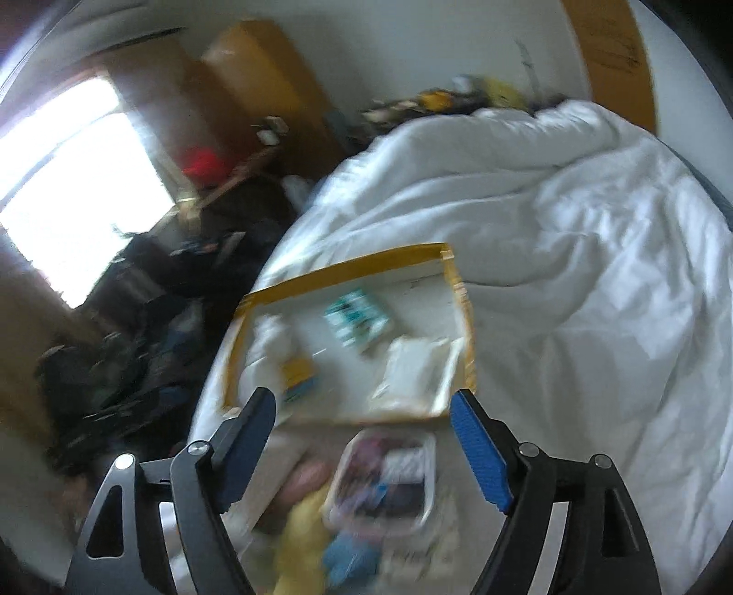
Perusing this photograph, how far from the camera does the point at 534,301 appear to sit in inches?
12.68

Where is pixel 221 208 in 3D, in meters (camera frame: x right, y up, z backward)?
(-1.124, 0.850, -1.919)

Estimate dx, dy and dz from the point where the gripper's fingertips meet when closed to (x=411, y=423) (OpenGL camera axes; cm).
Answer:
(4.0, -5.5, -9.2)

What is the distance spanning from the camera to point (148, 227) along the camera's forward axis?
5.187ft

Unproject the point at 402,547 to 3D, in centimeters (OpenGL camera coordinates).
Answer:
(2.8, -16.2, -14.4)

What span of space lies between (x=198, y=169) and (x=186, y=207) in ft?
0.954

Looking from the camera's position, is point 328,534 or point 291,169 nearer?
point 328,534

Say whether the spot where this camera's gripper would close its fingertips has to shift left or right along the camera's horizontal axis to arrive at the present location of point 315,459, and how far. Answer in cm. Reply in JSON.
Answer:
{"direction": "left", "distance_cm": 4.4}

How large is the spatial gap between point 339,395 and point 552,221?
48.3 centimetres

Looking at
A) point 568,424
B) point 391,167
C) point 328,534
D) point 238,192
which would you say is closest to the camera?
point 328,534

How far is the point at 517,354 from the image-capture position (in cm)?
26.0

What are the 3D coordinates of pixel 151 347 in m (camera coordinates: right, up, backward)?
(-1.063, -0.163, -1.122)

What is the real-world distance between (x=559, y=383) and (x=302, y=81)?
2.483 metres

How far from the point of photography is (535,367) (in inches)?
9.83

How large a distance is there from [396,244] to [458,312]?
133 millimetres

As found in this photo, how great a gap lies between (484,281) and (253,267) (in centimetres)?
171.1

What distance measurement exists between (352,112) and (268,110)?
0.774 m

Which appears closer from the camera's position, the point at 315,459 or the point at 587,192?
the point at 315,459

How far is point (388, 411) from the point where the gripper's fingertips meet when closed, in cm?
12.5

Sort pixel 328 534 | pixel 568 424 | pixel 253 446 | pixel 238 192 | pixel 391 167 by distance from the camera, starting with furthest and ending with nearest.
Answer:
pixel 238 192
pixel 391 167
pixel 568 424
pixel 328 534
pixel 253 446

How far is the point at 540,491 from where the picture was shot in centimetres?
5.2

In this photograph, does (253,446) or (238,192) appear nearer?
(253,446)

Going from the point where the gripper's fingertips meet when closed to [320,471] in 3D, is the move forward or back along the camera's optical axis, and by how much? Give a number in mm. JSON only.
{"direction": "forward", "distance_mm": 82}

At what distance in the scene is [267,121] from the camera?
5.261 ft

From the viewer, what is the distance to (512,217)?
42.9cm

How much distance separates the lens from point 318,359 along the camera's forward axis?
332mm

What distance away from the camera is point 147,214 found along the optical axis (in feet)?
5.118
